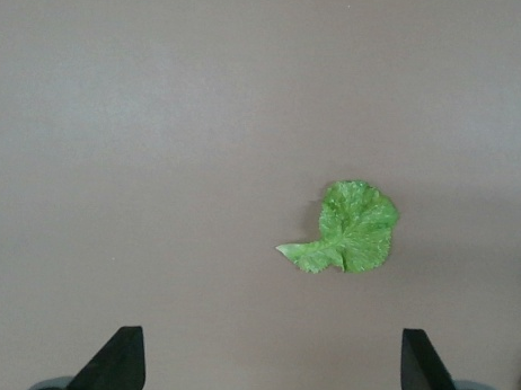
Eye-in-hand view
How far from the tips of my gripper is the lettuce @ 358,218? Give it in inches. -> 17.7
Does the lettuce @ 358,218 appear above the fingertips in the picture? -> yes
